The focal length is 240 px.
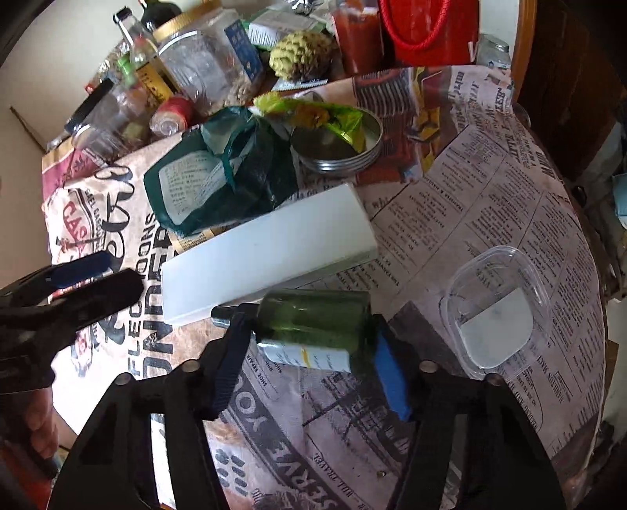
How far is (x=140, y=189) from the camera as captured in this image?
252mm

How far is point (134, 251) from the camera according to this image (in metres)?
0.214

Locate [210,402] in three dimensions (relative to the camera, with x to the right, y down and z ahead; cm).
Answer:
(-3.0, 4.5, 6.3)

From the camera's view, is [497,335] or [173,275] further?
[173,275]

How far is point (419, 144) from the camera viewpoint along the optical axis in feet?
0.547

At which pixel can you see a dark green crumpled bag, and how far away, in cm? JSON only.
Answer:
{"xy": [223, 173], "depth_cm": 13.5}

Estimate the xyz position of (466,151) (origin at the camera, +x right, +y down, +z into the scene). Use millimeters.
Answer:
(133, -90, 154)

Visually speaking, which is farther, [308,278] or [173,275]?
[173,275]

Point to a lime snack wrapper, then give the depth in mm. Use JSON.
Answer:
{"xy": [314, 114], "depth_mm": 141}

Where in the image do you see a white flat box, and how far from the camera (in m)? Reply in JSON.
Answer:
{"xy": [270, 251], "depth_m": 0.145}

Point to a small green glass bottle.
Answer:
(314,322)

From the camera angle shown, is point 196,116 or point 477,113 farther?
point 196,116

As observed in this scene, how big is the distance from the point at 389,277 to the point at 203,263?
0.123 meters

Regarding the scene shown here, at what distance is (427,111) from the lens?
0.178 m

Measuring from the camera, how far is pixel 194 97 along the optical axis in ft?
0.786

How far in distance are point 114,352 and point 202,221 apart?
18.9 cm

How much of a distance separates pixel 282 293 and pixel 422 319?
81 millimetres

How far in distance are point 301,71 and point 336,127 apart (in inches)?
5.46

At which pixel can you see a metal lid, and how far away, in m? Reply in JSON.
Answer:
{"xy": [337, 145], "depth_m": 0.152}

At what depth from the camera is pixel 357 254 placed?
0.134 metres

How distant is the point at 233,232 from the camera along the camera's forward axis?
0.515 feet

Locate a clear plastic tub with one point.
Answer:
(494, 306)

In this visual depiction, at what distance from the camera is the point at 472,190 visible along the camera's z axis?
0.142m
